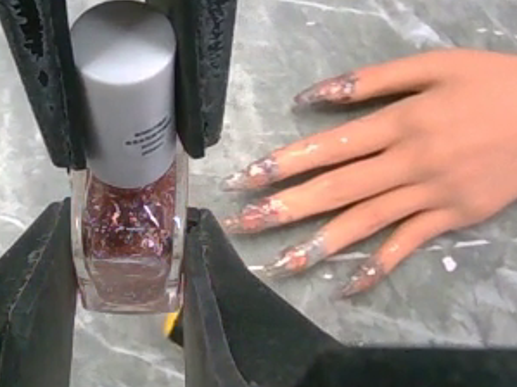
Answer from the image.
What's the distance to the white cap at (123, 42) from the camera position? About 4 in.
